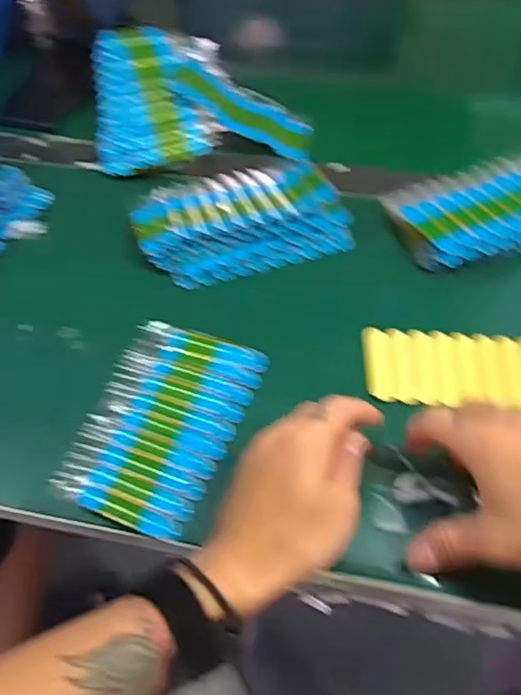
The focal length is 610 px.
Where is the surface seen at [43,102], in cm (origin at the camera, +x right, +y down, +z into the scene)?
(-29.7, -33.2, 79.5)

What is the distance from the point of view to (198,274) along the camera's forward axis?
0.496 metres

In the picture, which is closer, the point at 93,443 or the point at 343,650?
the point at 93,443

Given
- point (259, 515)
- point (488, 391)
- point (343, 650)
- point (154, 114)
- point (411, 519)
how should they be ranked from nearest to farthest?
point (259, 515)
point (411, 519)
point (488, 391)
point (154, 114)
point (343, 650)

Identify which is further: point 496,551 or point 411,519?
point 411,519

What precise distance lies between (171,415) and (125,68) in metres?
0.375

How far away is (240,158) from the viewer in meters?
0.596

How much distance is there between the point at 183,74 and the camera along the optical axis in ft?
1.949

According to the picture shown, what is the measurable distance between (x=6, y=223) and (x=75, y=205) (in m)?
0.068

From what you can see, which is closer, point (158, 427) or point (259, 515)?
point (259, 515)

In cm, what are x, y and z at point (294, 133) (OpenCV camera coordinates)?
(3.0, -21.5, 61.6)

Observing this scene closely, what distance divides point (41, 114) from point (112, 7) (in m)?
0.182

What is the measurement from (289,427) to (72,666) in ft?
0.541

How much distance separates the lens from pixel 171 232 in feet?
1.625

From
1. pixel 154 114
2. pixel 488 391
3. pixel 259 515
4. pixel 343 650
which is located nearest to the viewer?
pixel 259 515

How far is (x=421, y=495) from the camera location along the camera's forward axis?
0.387 metres

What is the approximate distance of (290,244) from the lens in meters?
0.521

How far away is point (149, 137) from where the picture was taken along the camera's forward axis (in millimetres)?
574

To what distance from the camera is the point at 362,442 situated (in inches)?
14.79

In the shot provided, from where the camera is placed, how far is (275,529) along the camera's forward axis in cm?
32.5

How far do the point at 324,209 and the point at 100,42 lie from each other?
31.3cm

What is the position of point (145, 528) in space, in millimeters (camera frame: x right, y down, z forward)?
(-73, 111, 371)

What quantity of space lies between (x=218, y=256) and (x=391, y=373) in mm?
168
